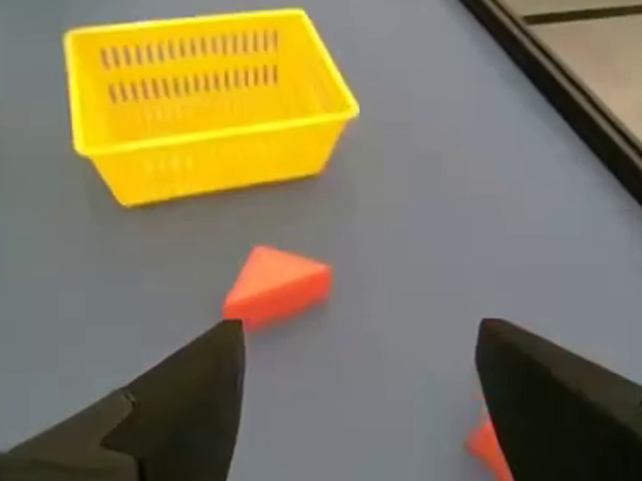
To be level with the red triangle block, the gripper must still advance 14.8 cm.
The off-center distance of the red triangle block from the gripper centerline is 2.6 cm to the left.
